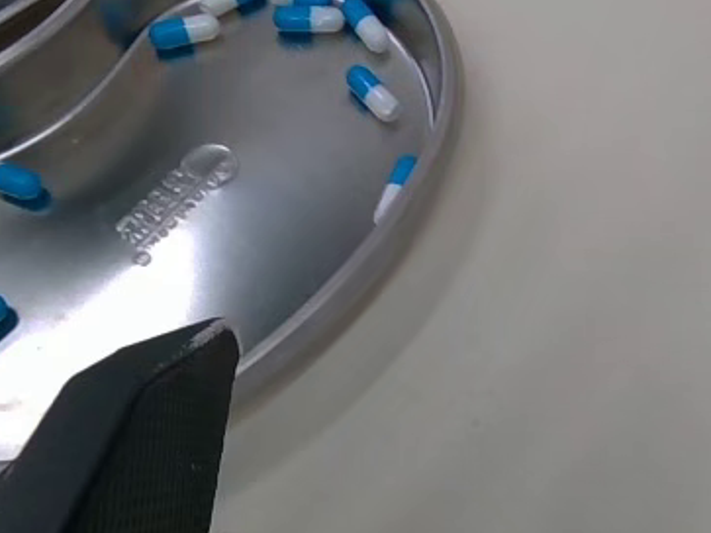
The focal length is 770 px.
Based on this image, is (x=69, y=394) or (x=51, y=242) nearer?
(x=69, y=394)

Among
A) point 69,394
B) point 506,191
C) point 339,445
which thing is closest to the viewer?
point 69,394

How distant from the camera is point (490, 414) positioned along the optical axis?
17.8 centimetres

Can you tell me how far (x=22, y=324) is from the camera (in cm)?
19.8

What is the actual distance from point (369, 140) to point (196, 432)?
0.485 ft

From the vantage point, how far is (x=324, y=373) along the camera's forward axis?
7.38 inches

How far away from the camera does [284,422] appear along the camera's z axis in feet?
0.600

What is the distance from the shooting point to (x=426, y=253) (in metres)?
0.199

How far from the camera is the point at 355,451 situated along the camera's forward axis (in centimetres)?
17.7

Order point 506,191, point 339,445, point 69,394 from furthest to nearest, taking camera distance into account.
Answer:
1. point 506,191
2. point 339,445
3. point 69,394

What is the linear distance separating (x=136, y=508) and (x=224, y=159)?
0.532ft

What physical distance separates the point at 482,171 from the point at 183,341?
0.137 metres

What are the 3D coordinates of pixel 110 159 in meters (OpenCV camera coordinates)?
(-0.067, -0.029, 0.221)

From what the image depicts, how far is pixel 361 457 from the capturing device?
177mm

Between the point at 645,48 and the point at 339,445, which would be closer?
the point at 339,445

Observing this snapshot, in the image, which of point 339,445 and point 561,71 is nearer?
point 339,445

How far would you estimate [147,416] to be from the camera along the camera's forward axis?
7.3cm

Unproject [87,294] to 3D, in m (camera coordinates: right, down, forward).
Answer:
(-0.067, 0.008, 0.202)

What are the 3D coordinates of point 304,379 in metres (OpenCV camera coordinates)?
(-0.012, 0.028, 0.187)

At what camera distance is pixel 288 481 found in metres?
0.175

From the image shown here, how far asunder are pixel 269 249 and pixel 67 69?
75 mm

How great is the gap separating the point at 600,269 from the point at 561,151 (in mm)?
38

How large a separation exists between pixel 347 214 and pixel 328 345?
0.040 meters
